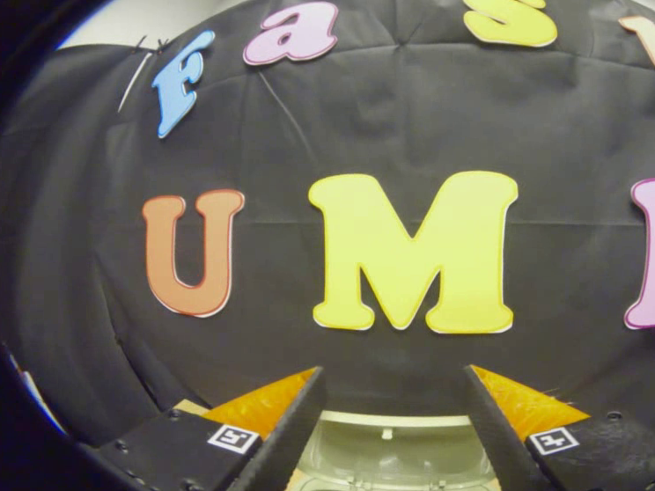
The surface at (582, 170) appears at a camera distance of 28.8 cm.
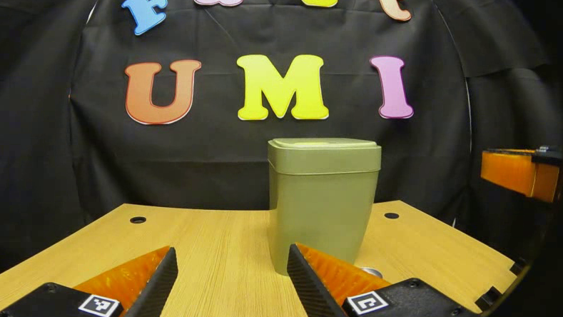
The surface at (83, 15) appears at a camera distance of 52.3 cm.
